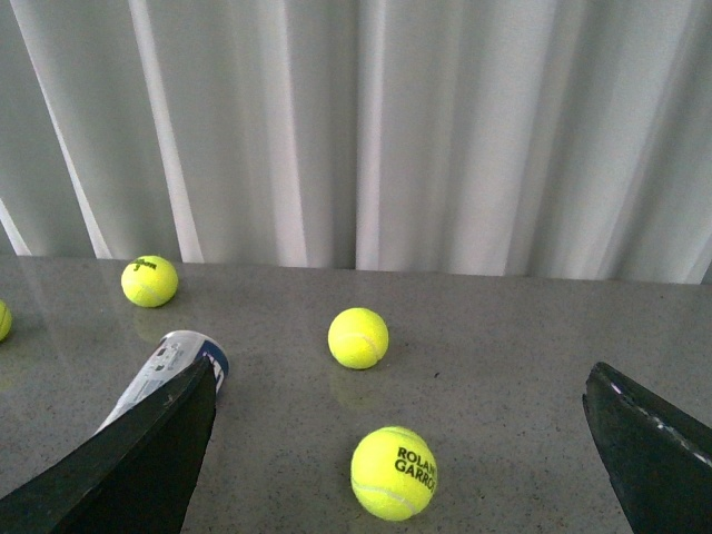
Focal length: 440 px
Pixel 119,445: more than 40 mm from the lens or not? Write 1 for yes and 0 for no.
1

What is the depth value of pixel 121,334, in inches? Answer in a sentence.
Pixel 121,334 appears at a camera distance of 21.7 in.

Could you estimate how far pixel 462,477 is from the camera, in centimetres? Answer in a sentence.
Seen from the camera, pixel 462,477 lies at a depth of 38.2 cm.

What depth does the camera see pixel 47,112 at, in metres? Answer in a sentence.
From the lens, pixel 47,112 is about 0.604 m away.

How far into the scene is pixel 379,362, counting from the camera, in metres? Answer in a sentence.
From where the picture was taken, pixel 379,362 is about 0.512 m away.

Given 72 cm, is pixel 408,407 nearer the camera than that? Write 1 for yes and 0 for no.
1

